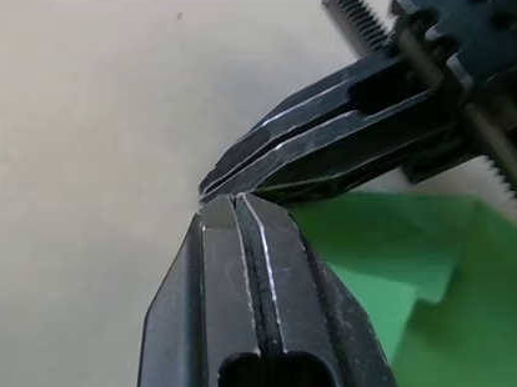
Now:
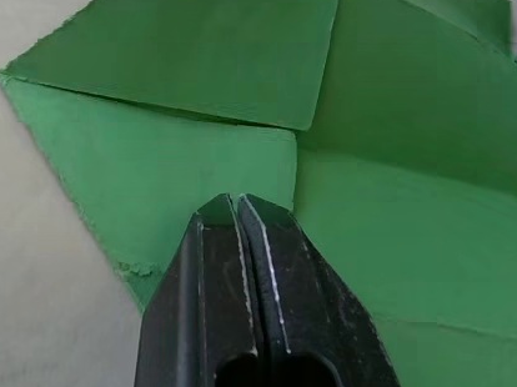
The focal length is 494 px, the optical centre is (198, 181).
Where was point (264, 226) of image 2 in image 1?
on the gripper
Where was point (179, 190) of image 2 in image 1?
hidden
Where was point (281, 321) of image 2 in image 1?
on the gripper
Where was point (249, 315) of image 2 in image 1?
on the gripper
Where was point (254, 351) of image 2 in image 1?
on the gripper
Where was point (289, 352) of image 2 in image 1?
on the gripper
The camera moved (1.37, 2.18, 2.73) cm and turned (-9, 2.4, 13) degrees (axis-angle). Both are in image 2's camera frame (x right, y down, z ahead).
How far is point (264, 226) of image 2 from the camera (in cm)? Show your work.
Match in image 1: it moves with the camera, so can't triangulate
Depth by eye ≈ 7.7 cm
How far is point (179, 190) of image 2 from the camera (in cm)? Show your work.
Match in image 1: hidden, so can't triangulate
Depth by eye ≈ 10.1 cm
